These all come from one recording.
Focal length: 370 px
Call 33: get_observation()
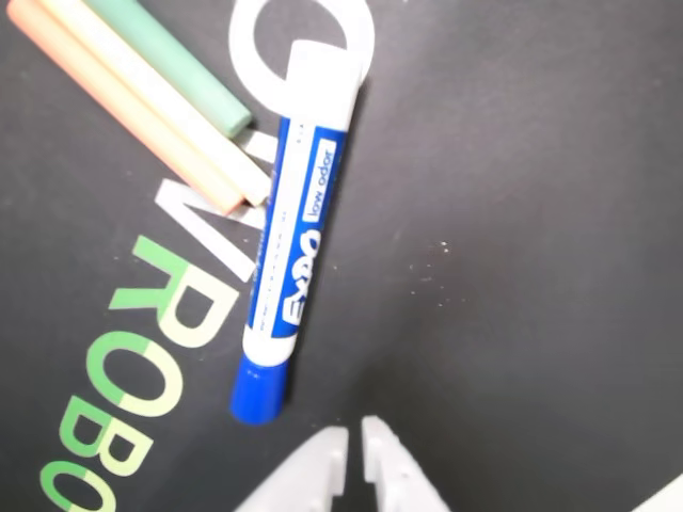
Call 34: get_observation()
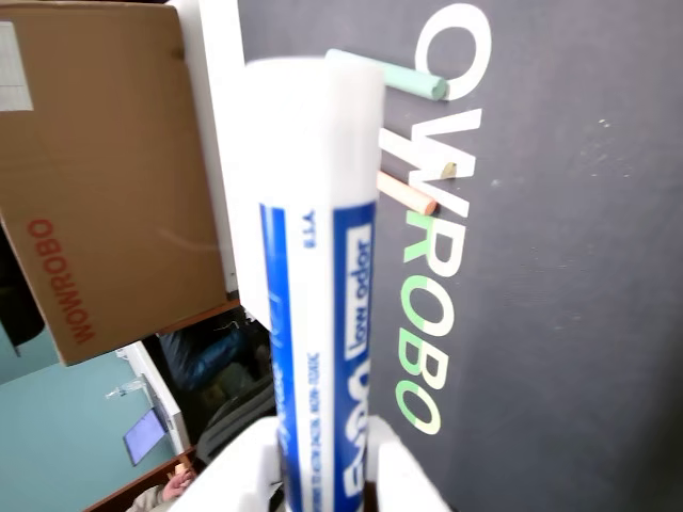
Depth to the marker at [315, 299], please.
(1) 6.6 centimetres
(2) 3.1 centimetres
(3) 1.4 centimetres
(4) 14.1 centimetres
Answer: 1
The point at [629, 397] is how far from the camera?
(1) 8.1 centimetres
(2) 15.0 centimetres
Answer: 2
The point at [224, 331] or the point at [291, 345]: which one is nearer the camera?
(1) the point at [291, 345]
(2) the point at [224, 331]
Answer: 1
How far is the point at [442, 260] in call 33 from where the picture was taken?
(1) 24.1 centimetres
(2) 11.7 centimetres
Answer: 2
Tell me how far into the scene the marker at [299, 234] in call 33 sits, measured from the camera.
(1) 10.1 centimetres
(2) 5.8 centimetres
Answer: 1
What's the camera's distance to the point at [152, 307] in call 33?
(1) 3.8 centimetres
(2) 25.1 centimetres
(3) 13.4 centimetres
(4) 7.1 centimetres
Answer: 3
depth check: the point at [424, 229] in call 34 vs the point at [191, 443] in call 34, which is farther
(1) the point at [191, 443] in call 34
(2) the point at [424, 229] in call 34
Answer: 1
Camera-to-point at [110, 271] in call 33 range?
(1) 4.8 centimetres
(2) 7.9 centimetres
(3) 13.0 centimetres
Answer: 3
